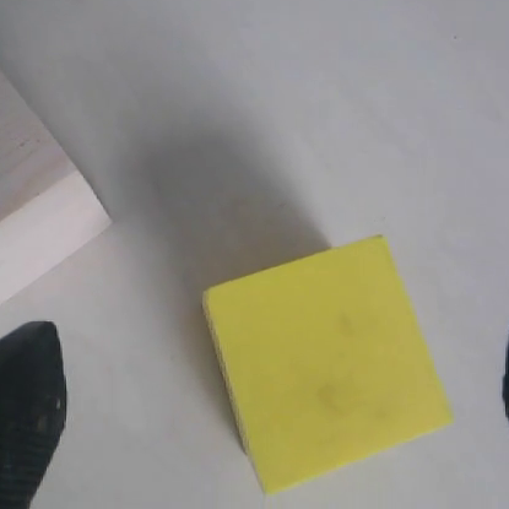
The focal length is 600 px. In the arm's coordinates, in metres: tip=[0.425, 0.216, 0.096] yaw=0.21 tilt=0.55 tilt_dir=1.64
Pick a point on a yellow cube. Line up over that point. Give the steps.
Yellow cube: at (332, 382)
Spot straight below the gripper: (259, 344)
Error right in the picture ≈ 0.022 m
Error up in the picture ≈ -0.010 m
Picture right, in the arm's axes = (cos(yaw), sin(yaw)) = (cos(0.21), sin(0.21)) = (0.978, 0.208)
Picture up, in the arm's axes = (-sin(yaw), cos(yaw)) = (-0.208, 0.978)
Move = error right × picture right + error up × picture up = 0.022 × (0.978, 0.208) + (-0.010) × (-0.208, 0.978) = (0.024, -0.005) m
Goal = tip + move = (0.425, 0.216) + (0.024, -0.005) = (0.449, 0.211) m
Length of the move = √(0.024² + (-0.005)²) = 0.025 m
Lined up already (within 0.02 m)? 0.025 ≥ 0.02, so no
